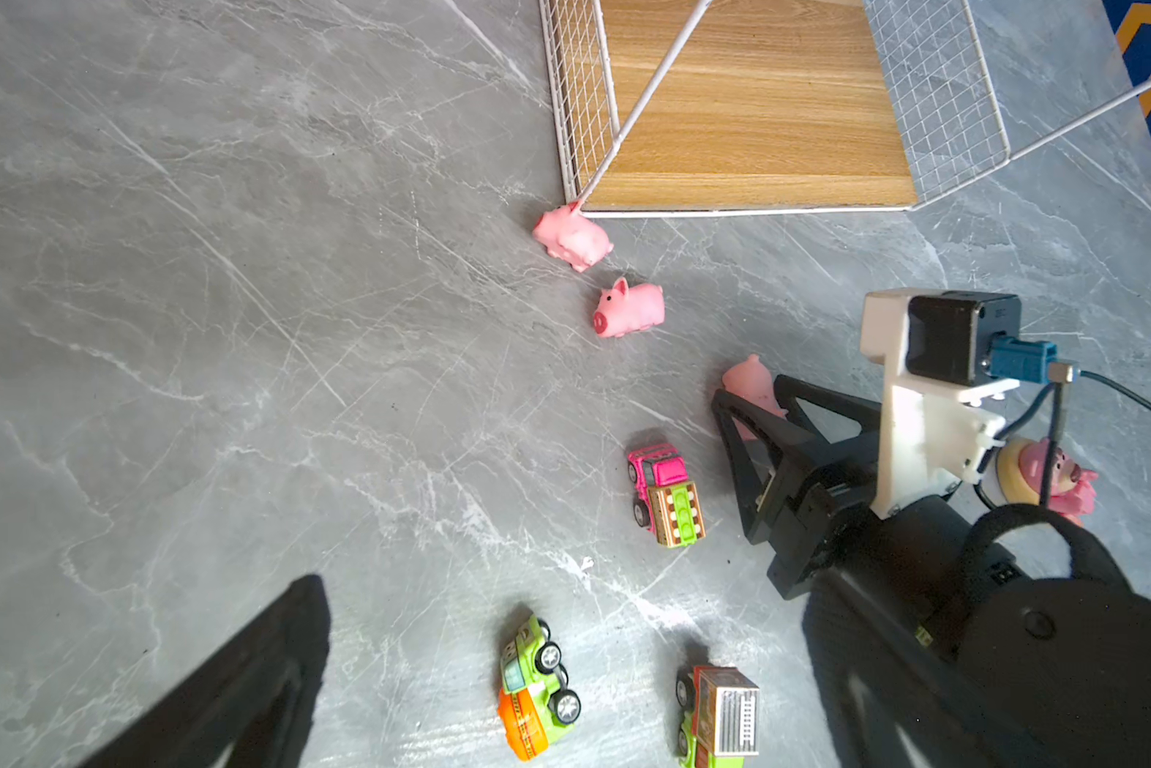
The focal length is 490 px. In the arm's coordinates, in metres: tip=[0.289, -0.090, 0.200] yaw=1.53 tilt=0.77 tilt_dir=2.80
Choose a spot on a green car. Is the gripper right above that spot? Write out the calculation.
Green car: pixel (538, 709)
Going straight down, the gripper lands at: (470, 512)
Error right in the image ~ 0.033 m
Error up in the image ~ -0.082 m
Image right, in the arm's axes = (cos(yaw), sin(yaw)) = (cos(1.53), sin(1.53)) = (0.041, 0.999)
Image up, in the arm's axes = (-sin(yaw), cos(yaw)) = (-0.999, 0.041)
Move = error right * image right + error up * image up = 0.033 * (0.041, 0.999) + (-0.082) * (-0.999, 0.041) = (0.083, 0.030) m
Goal = tip + move = (0.289, -0.090) + (0.083, 0.030) = (0.372, -0.060) m
Distance to move = sqrt(0.083**2 + 0.030**2) = 0.088 m
Lined up (within 0.02 m)? 0.088 >= 0.02, so no
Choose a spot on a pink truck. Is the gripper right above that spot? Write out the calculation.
Pink truck: pixel (664, 504)
Going straight down, the gripper lands at: (470, 512)
Error right in the image ~ 0.101 m
Error up in the image ~ 0.004 m
Image right, in the arm's axes = (cos(yaw), sin(yaw)) = (cos(1.53), sin(1.53)) = (0.041, 0.999)
Image up, in the arm's axes = (-sin(yaw), cos(yaw)) = (-0.999, 0.041)
Move = error right * image right + error up * image up = 0.101 * (0.041, 0.999) + 0.004 * (-0.999, 0.041) = (0.000, 0.101) m
Goal = tip + move = (0.289, -0.090) + (0.000, 0.101) = (0.289, 0.011) m
Distance to move = sqrt(0.000**2 + 0.101**2) = 0.101 m
Lined up (within 0.02 m)? 0.101 >= 0.02, so no
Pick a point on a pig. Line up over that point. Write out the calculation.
Pig: pixel (630, 309)
Going straight down, the gripper lands at: (470, 512)
Error right in the image ~ 0.085 m
Error up in the image ~ 0.107 m
Image right, in the arm's axes = (cos(yaw), sin(yaw)) = (cos(1.53), sin(1.53)) = (0.041, 0.999)
Image up, in the arm's axes = (-sin(yaw), cos(yaw)) = (-0.999, 0.041)
Move = error right * image right + error up * image up = 0.085 * (0.041, 0.999) + 0.107 * (-0.999, 0.041) = (-0.103, 0.089) m
Goal = tip + move = (0.289, -0.090) + (-0.103, 0.089) = (0.186, -0.001) m
Distance to move = sqrt((-0.103)**2 + 0.089**2) = 0.136 m
Lined up to begin with (within 0.02 m)? 0.136 >= 0.02, so no
